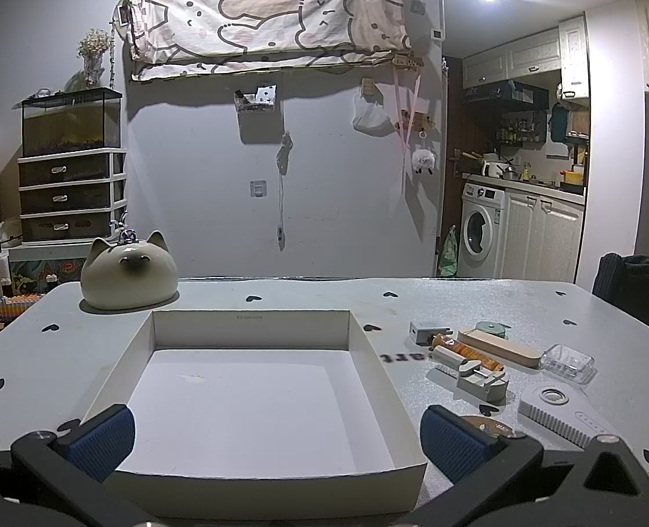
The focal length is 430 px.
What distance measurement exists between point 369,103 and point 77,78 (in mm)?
1039

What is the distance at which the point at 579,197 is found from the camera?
2116mm

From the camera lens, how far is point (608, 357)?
22.51 inches

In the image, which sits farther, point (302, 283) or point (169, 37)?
point (169, 37)

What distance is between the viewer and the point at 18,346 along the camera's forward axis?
508mm

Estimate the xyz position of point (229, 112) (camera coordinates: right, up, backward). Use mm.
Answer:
(-312, 525, -1399)

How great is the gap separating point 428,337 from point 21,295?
3.914 feet

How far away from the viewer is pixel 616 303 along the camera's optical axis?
0.862 m

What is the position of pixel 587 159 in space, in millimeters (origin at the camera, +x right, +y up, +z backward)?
(1501, 622, -2088)

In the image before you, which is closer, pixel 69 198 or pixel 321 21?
pixel 69 198

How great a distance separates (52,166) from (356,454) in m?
1.265

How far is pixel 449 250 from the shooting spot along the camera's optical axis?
144.30 inches

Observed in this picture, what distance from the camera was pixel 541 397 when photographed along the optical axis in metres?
0.435

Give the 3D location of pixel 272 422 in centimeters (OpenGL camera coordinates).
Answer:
(-4.9, -15.5, -39.9)

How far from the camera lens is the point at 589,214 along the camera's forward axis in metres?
2.034

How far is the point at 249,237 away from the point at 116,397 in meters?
1.162

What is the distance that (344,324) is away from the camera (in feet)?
1.892

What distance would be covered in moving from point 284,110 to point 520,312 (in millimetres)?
1035

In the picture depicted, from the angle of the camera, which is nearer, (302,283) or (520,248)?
(302,283)

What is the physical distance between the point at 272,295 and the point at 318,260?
78.8cm

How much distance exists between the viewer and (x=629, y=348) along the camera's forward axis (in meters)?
0.603

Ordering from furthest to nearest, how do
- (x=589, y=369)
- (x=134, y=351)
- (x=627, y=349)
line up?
(x=627, y=349) → (x=589, y=369) → (x=134, y=351)

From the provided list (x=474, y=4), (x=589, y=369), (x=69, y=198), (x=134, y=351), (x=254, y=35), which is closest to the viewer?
(x=134, y=351)
